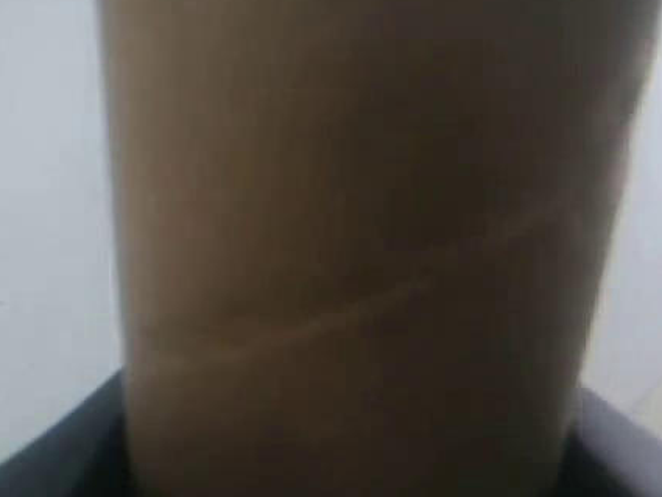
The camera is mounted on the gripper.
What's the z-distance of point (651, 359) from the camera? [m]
Approx. 1.005 m.
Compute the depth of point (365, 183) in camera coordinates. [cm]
Approx. 6.9 cm.
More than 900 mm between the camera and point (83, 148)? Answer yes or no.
No.
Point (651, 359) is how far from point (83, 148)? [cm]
Approx. 80.5 cm.
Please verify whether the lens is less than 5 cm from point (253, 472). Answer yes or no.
No.
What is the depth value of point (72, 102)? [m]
Approx. 0.457 m.
